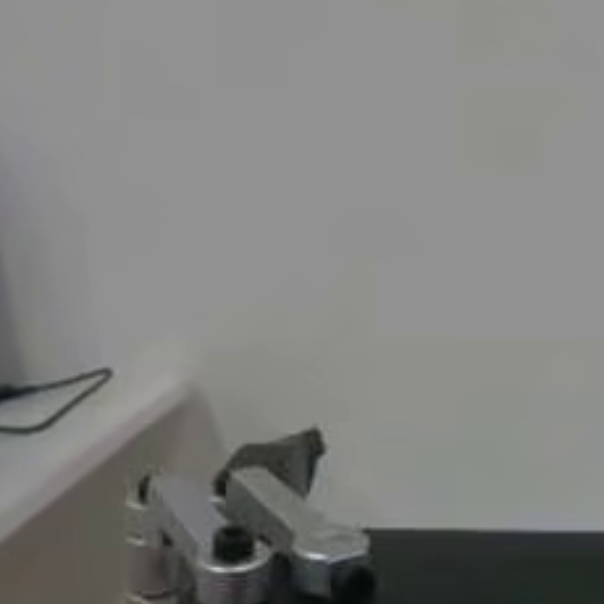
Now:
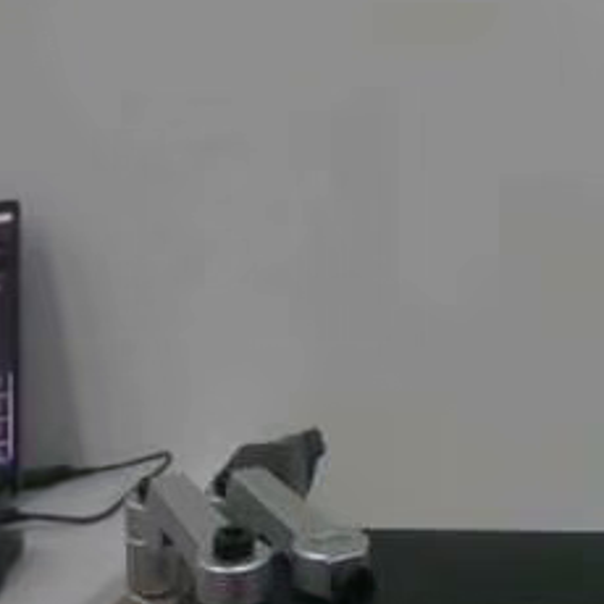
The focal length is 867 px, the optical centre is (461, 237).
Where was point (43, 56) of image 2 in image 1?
out of view
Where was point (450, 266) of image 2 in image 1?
[380, 179]
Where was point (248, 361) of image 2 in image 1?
[184, 277]
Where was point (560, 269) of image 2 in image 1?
[487, 179]
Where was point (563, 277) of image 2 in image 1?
[490, 187]
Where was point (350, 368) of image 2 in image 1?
[285, 282]
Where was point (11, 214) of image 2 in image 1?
out of view
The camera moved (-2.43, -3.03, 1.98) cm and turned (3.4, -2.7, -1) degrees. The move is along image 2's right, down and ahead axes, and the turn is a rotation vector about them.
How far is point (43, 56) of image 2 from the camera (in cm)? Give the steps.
In image 1: out of view, so can't triangulate
Estimated depth ≈ 75.8 cm
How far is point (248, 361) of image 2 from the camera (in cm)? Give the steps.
In image 1: (184, 277)
Lens distortion: small
Corrected for the turn = (184, 277) rotated by (-3.4, 2.7, 1) degrees = (226, 323)
Disparity in y = 323 − 361 = -38 px
Pixels from centre = 323 − 237 = 86 px
Depth = (focal length × move down − pixels from centre × move ahead) / disparity = (867 × (-3.03) − 86 × 1.98) / (-38) = (-2627.01 − 170.28) / (-38) = -2797.29 / (-38) = 73.6 cm
